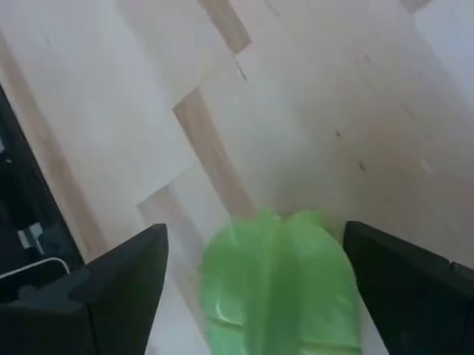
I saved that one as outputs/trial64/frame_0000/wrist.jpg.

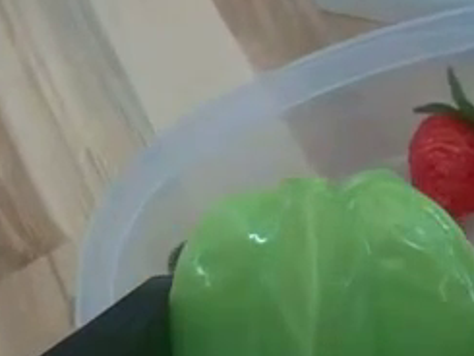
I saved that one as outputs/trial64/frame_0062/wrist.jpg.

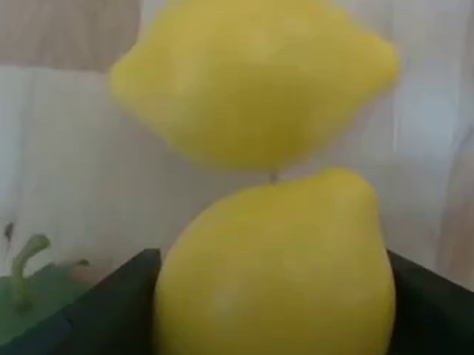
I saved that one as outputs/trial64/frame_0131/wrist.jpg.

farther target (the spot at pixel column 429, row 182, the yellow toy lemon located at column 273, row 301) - The spot at pixel column 429, row 182.
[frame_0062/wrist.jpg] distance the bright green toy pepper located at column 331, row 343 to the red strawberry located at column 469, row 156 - 0.11 m.
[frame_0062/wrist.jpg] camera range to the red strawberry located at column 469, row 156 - 0.17 m.
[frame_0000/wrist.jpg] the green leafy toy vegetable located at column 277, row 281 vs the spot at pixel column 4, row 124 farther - The spot at pixel column 4, row 124.
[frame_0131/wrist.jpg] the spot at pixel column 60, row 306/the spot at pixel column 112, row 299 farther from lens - The spot at pixel column 60, row 306.
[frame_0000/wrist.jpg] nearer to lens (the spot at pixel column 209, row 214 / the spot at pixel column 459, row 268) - The spot at pixel column 459, row 268.
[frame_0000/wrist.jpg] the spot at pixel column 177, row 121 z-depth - 0.14 m.
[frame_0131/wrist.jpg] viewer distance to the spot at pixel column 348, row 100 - 0.10 m.
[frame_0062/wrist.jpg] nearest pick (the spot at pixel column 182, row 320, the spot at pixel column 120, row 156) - The spot at pixel column 182, row 320.
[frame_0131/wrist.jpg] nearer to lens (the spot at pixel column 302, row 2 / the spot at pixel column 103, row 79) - The spot at pixel column 302, row 2.
